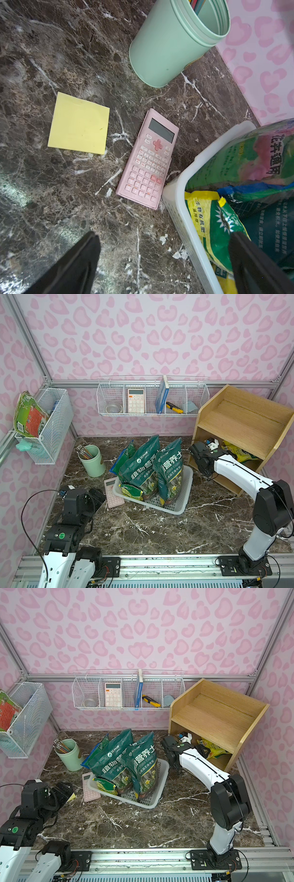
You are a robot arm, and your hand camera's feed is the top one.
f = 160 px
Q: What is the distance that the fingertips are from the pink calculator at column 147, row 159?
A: 20.5 cm
